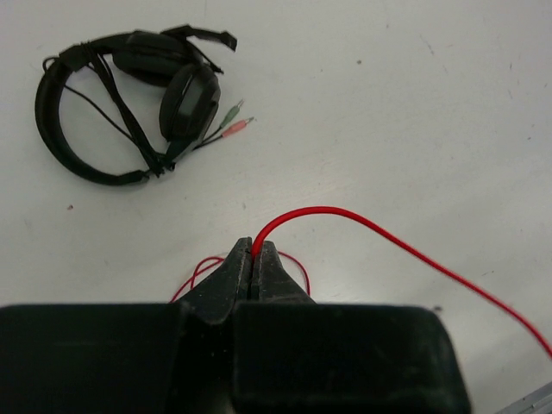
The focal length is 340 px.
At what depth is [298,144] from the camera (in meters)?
0.429

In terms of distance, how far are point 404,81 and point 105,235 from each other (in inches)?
17.00

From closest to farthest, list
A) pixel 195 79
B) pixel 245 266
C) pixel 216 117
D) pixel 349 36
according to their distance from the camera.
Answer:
pixel 245 266 < pixel 195 79 < pixel 216 117 < pixel 349 36

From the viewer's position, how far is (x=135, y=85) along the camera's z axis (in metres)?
0.404

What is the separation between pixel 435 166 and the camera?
17.73 inches

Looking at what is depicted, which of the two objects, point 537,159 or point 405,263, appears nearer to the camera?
point 405,263

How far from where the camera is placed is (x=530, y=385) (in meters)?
0.424

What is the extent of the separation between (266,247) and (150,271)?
11.41 inches

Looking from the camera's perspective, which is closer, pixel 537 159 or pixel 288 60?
pixel 288 60

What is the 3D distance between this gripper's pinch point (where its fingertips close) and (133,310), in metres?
0.115

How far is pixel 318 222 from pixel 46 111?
0.327 metres

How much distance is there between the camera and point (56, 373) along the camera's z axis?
0.102 ft

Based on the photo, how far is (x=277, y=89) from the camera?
17.13 inches

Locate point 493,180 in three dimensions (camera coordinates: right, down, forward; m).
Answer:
(0.307, -0.041, 0.459)

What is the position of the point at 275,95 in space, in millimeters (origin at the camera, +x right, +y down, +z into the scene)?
(8, -147, 434)

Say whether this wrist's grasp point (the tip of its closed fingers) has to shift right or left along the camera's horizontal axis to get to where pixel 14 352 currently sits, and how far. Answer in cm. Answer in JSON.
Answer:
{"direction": "left", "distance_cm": 1.9}

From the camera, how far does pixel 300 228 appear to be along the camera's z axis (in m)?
0.413

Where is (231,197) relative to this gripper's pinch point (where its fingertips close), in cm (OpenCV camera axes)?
(-4.0, -3.2, 25.8)

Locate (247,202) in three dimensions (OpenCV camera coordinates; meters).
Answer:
(-0.026, -0.010, 0.409)

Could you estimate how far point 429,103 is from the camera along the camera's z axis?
0.463m

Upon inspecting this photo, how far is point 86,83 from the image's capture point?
395mm

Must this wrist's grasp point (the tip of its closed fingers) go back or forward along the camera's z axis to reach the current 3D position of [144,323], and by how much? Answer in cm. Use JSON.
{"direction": "back", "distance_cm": 11.5}

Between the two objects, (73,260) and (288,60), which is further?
(288,60)

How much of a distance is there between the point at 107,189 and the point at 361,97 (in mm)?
341

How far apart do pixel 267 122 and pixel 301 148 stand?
53 millimetres

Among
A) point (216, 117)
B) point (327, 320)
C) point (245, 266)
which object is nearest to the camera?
point (327, 320)

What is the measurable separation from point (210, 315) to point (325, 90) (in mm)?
424
